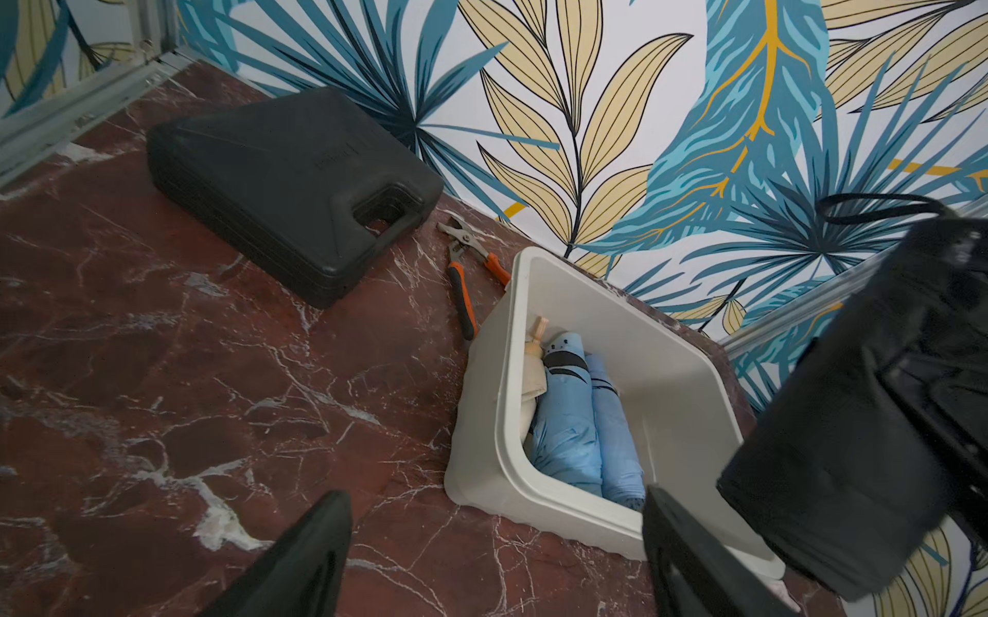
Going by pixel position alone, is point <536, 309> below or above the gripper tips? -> above
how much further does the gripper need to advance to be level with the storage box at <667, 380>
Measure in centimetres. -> approximately 29.3 centimetres
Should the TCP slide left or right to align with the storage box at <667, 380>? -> right
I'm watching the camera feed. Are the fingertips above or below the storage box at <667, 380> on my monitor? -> below
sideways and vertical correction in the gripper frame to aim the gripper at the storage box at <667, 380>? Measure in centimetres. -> 22.3 centimetres to the right, 19.0 centimetres down
